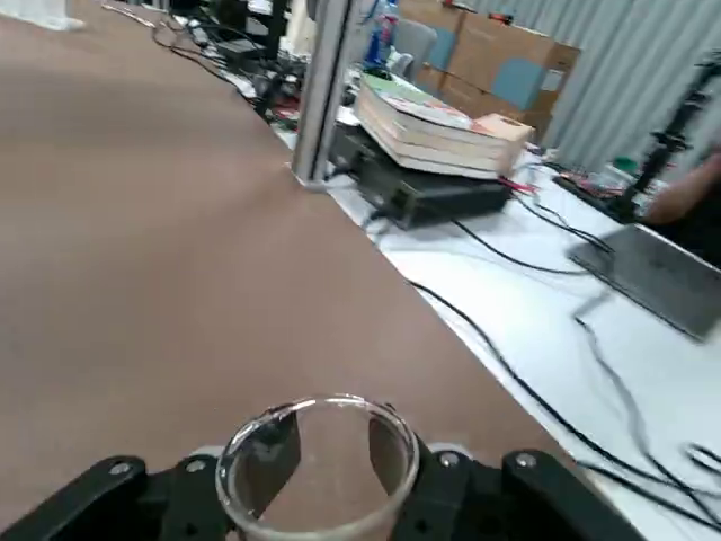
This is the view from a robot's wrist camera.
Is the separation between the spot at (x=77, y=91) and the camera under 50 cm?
No
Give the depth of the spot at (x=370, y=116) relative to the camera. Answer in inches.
I'd say 27.8 in.
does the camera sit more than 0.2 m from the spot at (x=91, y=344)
Yes
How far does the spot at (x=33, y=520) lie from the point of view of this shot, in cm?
Maybe 8.4 cm.
